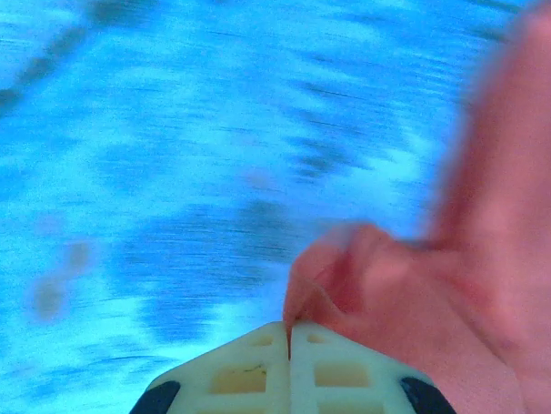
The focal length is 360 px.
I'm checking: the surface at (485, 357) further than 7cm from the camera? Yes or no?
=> Yes.
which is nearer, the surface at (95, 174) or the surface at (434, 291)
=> surface at (434, 291)
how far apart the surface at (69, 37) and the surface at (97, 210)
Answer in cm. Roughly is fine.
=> 14
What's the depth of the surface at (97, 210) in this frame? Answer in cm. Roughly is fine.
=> 26
